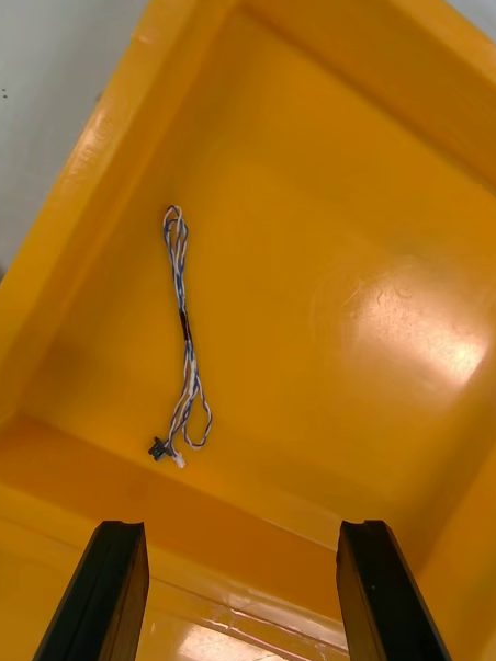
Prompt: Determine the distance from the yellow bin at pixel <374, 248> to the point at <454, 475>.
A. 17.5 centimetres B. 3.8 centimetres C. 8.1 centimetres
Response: A. 17.5 centimetres

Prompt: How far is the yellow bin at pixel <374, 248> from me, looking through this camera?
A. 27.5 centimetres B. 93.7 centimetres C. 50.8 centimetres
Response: A. 27.5 centimetres

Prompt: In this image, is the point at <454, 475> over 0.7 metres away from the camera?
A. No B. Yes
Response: A. No

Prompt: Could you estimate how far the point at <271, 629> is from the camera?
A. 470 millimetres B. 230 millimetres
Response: B. 230 millimetres

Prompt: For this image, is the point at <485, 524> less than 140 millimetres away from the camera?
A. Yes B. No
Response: B. No

